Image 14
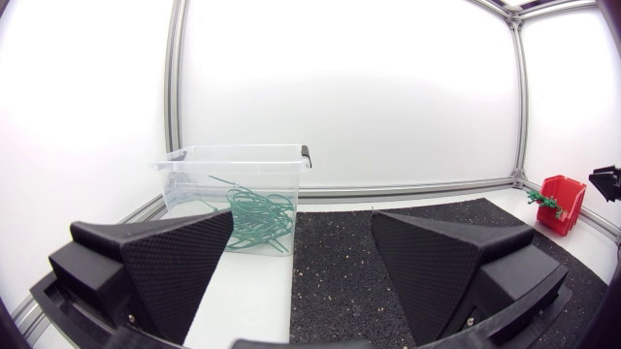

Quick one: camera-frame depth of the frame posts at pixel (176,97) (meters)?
0.55
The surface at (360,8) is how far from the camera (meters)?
0.54
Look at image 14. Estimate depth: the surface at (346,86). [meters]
0.59
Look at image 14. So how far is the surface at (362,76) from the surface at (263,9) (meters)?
0.36
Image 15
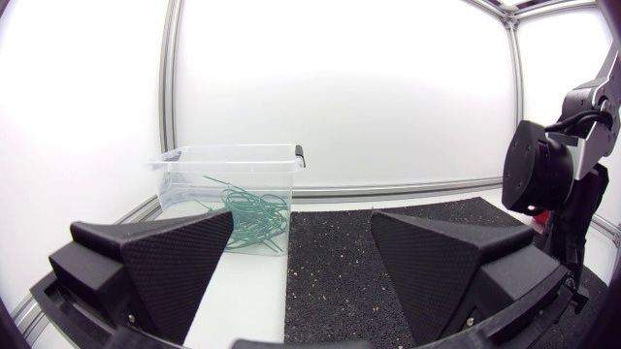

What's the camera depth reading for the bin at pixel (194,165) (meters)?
0.31
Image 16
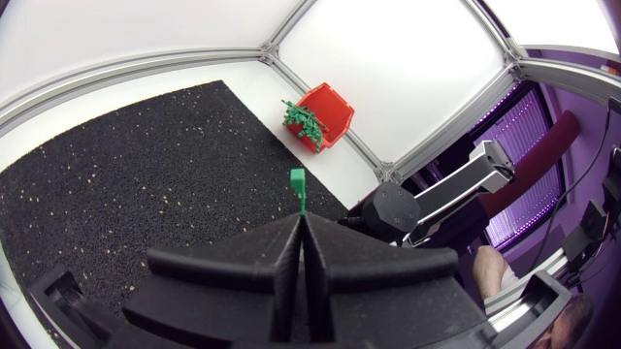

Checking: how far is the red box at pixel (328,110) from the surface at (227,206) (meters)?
0.51
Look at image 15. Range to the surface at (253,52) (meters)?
0.56
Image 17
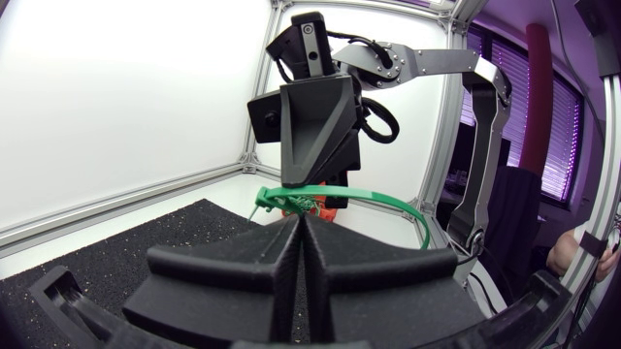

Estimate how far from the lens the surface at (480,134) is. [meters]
0.31
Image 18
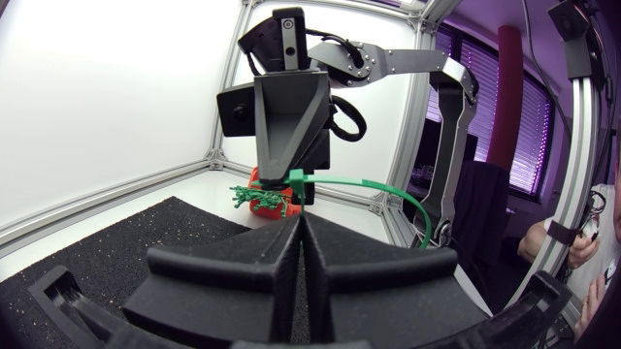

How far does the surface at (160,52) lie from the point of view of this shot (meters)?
0.47
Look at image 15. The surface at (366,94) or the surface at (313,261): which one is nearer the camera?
surface at (313,261)
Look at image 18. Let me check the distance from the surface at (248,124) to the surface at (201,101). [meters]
0.65
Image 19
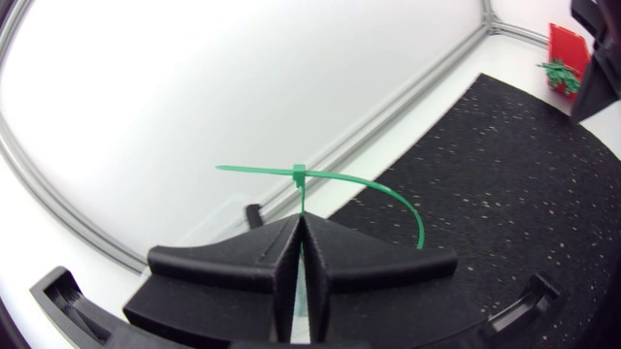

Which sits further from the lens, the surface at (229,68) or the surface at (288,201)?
surface at (288,201)
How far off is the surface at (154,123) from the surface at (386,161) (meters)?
0.43
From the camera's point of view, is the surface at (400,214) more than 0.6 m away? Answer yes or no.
No
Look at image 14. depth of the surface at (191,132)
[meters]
0.61
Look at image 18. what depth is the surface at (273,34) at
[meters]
0.21
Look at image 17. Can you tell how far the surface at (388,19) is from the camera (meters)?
0.66
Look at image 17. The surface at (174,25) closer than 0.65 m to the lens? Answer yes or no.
Yes
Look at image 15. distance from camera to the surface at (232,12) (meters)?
0.53
